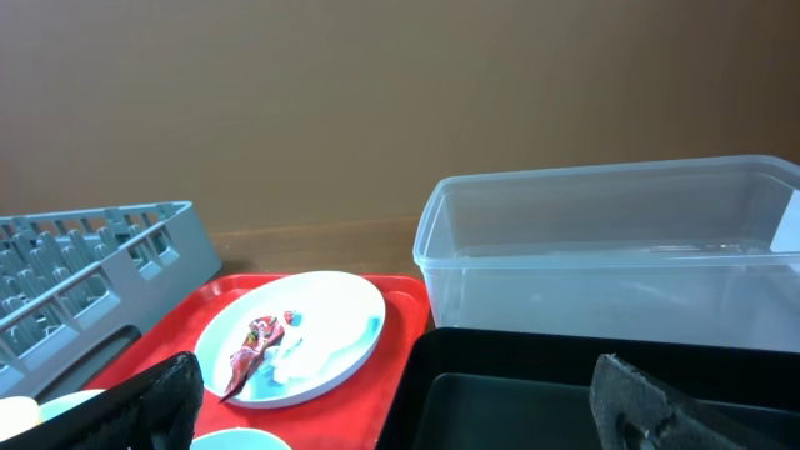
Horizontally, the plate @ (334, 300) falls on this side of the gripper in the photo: left
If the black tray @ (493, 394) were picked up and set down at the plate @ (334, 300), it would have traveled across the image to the left.
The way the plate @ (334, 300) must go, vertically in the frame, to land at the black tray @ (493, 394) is down.
